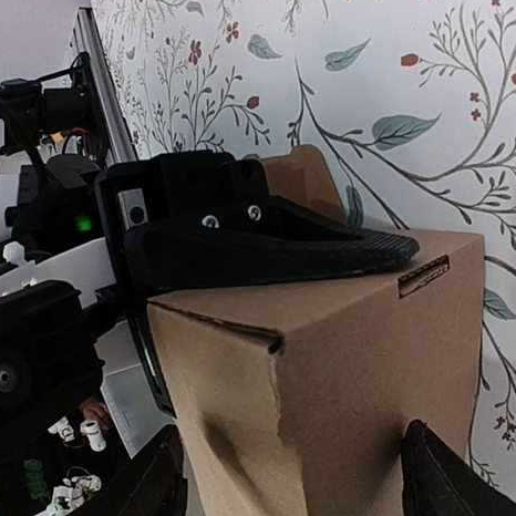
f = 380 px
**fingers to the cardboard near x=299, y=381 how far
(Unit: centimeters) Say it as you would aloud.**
three centimetres

